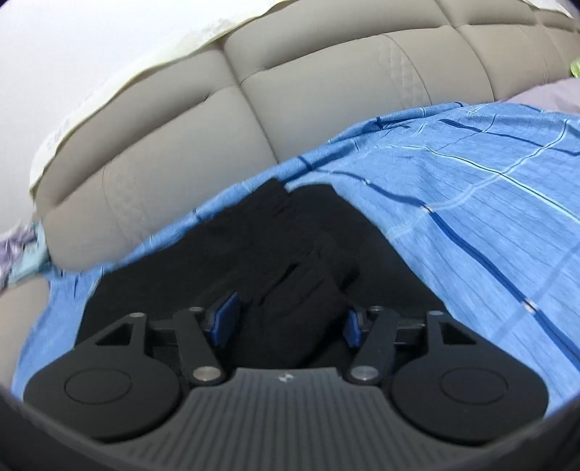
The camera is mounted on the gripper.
pixel (x=87, y=220) camera depth = 51.3 cm.
depth at pixel (x=356, y=90) = 49.4 cm.
depth of pixel (x=372, y=339) = 7.2 cm.
farther of pixel (x=367, y=363) and pixel (x=174, y=184) = Pixel (x=174, y=184).
distance from camera to pixel (x=476, y=275) = 13.3 cm.
